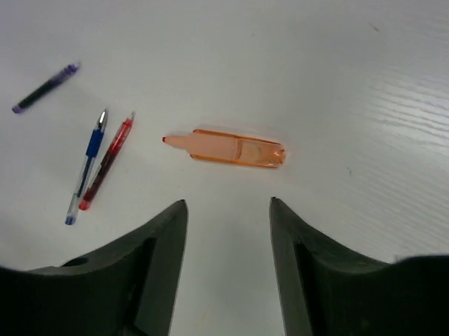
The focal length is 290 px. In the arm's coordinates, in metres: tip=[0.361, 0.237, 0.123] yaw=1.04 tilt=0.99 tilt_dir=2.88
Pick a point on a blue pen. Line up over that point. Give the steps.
Blue pen: at (98, 133)
Spot straight below the gripper: (277, 197)
Error right in the picture ≈ -0.190 m
Error up in the picture ≈ 0.066 m
Picture right, in the arm's axes = (cos(yaw), sin(yaw)) = (cos(1.04), sin(1.04)) = (0.506, 0.862)
Picture up, in the arm's axes = (-sin(yaw), cos(yaw)) = (-0.862, 0.506)
Move = error right · picture right + error up · picture up = -0.190 · (0.506, 0.862) + 0.066 · (-0.862, 0.506) = (-0.153, -0.130) m
Goal = tip + move = (0.361, 0.237) + (-0.153, -0.130) = (0.208, 0.107) m
Distance to move = √((-0.153)² + (-0.130)²) = 0.201 m
Already lined up (within 0.02 m)? 0.201 ≥ 0.02, so no
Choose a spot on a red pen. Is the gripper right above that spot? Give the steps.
Red pen: at (122, 133)
Spot straight below the gripper: (277, 197)
Error right in the picture ≈ -0.156 m
Error up in the picture ≈ 0.064 m
Picture right, in the arm's axes = (cos(yaw), sin(yaw)) = (cos(1.04), sin(1.04)) = (0.506, 0.862)
Picture up, in the arm's axes = (-sin(yaw), cos(yaw)) = (-0.862, 0.506)
Move = error right · picture right + error up · picture up = -0.156 · (0.506, 0.862) + 0.064 · (-0.862, 0.506) = (-0.134, -0.102) m
Goal = tip + move = (0.361, 0.237) + (-0.134, -0.102) = (0.227, 0.135) m
Distance to move = √((-0.134)² + (-0.102)²) = 0.168 m
Lined up (within 0.02 m)? 0.168 ≥ 0.02, so no
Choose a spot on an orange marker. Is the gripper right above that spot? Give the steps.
Orange marker: at (210, 146)
Spot straight below the gripper: (277, 197)
Error right in the picture ≈ -0.054 m
Error up in the picture ≈ 0.044 m
Picture right, in the arm's axes = (cos(yaw), sin(yaw)) = (cos(1.04), sin(1.04)) = (0.506, 0.862)
Picture up, in the arm's axes = (-sin(yaw), cos(yaw)) = (-0.862, 0.506)
Move = error right · picture right + error up · picture up = -0.054 · (0.506, 0.862) + 0.044 · (-0.862, 0.506) = (-0.065, -0.024) m
Goal = tip + move = (0.361, 0.237) + (-0.065, -0.024) = (0.296, 0.213) m
Distance to move = √((-0.065)² + (-0.024)²) = 0.069 m
Lined up (within 0.02 m)? 0.069 ≥ 0.02, so no
